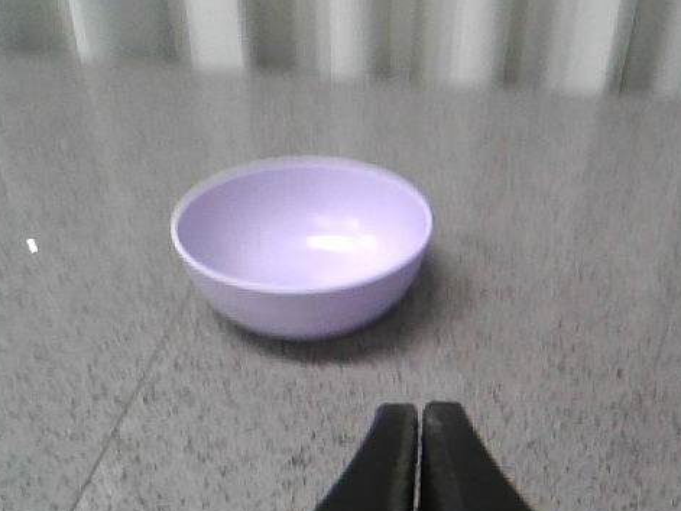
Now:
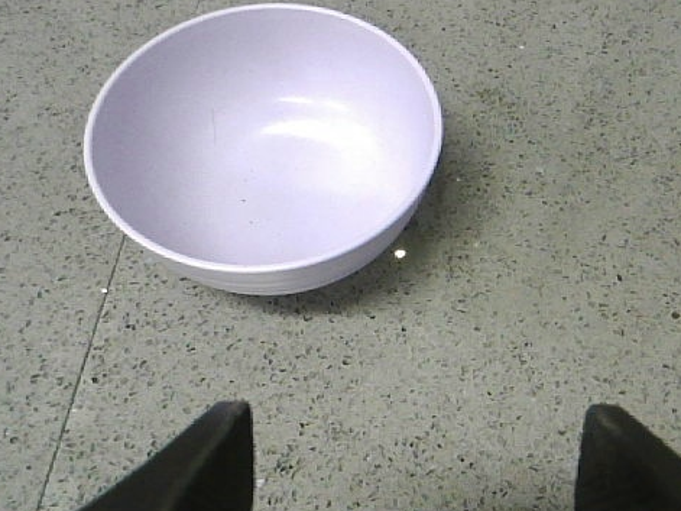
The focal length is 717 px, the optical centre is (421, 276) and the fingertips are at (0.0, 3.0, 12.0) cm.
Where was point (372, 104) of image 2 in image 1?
[380, 220]
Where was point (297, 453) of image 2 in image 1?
[308, 452]
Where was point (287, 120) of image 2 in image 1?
[315, 234]
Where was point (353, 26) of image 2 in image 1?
[371, 177]
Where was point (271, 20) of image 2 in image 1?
[312, 171]
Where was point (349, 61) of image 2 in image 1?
[365, 197]
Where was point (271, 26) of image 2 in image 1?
[312, 175]
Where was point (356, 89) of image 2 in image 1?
[369, 212]
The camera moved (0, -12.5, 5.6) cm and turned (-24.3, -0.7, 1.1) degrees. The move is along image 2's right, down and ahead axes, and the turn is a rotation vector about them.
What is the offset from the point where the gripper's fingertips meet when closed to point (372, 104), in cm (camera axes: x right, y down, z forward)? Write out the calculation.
Same point in image 1: (380, 220)
Lens distortion: small
Corrected for the turn = (380, 220) rotated by (24.3, 0.7, -1.1) degrees = (379, -117)
Shift in y = -117 - 104 = -221 px
Pixels from centre = -117 - 276 = -393 px
Depth = (focal length × move down - pixels from centre × move ahead) / shift = (717 × (-12.5) - (-393) × 5.6) / (-221) = (-8962.5 - (-2200.8)) / (-221) = -6761.7 / (-221) = 30.6 cm
Right of the camera = (x - centre x) × depth / focal length = (372 - 421) × 30.6 / 717 = -2.1 cm
Down from the camera = (y - centre y) × depth / focal length = (104 - 276) × 30.6 / 717 = -7.3 cm
Offset = (right, down, depth) - fingertips = (-2.1, -7.3, 30.6) - (0.0, 3.0, 12.0) = (-2.1, -10.3, 18.6) cm
Between the fingers? no
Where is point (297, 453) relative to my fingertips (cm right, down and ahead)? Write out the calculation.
Same point in image 1: (308, 452)
Lens distortion: small
Corrected for the turn = (308, 452) rotated by (24.3, 0.7, -1.1) degrees = (319, 145)
Shift in y = 145 - 453 = -308 px
Pixels from centre = 145 - 276 = -131 px
Depth = (focal length × move down - pixels from centre × move ahead) / shift = (717 × (-12.5) - (-131) × 5.6) / (-308) = (-8962.5 - (-733.6)) / (-308) = -8228.9 / (-308) = 26.7 cm
Right of the camera = (x - centre x) × depth / focal length = (297 - 421) × 26.7 / 717 = -4.6 cm
Down from the camera = (y - centre y) × depth / focal length = (453 - 276) × 26.7 / 717 = 6.6 cm
Offset = (right, down, depth) - fingertips = (-4.6, 6.6, 26.7) - (0.0, 3.0, 12.0) = (-4.6, 3.6, 14.7) cm
Between the fingers? no
